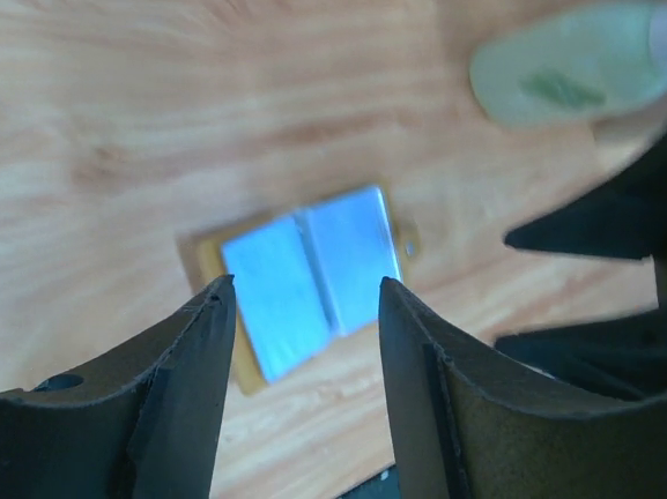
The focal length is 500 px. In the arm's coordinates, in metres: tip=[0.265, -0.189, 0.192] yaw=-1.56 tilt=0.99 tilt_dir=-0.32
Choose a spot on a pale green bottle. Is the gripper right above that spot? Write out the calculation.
Pale green bottle: at (595, 60)
Where the gripper would land: (176, 258)
Offset right in the image ≈ 0.247 m
Offset up in the image ≈ 0.134 m
Image right, in the arm's axes = (cos(yaw), sin(yaw)) = (cos(-1.56), sin(-1.56)) = (0.011, -1.000)
Image up, in the arm's axes = (-sin(yaw), cos(yaw)) = (1.000, 0.011)
Move = offset right × image right + offset up × image up = 0.247 × (0.011, -1.000) + 0.134 × (1.000, 0.011) = (0.137, -0.246) m
Goal = tip + move = (0.265, -0.189) + (0.137, -0.246) = (0.402, -0.435) m
Length of the move = √(0.137² + (-0.246)²) = 0.282 m
Lined up (within 0.02 m)? 0.282 ≥ 0.02, so no
